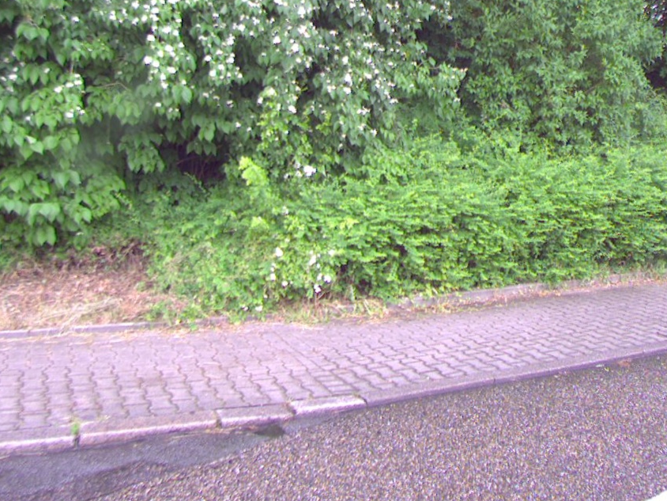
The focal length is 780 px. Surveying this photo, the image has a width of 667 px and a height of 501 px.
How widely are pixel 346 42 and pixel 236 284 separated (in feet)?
7.86

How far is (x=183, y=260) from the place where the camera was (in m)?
6.88

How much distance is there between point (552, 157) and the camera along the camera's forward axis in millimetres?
8958

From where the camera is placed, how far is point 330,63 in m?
7.42

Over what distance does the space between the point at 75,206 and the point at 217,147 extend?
4.57 feet

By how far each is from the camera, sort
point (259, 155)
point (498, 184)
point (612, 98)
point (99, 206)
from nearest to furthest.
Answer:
point (99, 206) < point (259, 155) < point (498, 184) < point (612, 98)

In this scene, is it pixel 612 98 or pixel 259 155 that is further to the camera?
pixel 612 98

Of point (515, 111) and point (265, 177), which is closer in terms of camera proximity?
point (265, 177)

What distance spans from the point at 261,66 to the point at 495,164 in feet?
8.94

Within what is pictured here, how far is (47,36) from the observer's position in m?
6.32

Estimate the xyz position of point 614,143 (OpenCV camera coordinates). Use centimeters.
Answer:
(329, -119, 901)

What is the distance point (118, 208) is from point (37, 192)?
99 centimetres

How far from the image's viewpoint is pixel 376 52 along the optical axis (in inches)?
312

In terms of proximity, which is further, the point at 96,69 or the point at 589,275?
the point at 589,275

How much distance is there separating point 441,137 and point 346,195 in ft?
4.08

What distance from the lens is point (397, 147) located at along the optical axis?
8.13m

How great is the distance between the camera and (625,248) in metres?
8.84

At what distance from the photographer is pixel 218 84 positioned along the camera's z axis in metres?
6.88

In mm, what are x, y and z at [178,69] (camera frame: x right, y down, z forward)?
(-1299, -1464, 6534)

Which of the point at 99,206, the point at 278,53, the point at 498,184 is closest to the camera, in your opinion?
the point at 278,53

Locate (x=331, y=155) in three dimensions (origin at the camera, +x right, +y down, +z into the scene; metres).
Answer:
(-0.02, -0.86, 7.34)

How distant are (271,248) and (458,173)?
2.17 m

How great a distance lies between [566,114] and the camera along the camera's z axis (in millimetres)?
9061
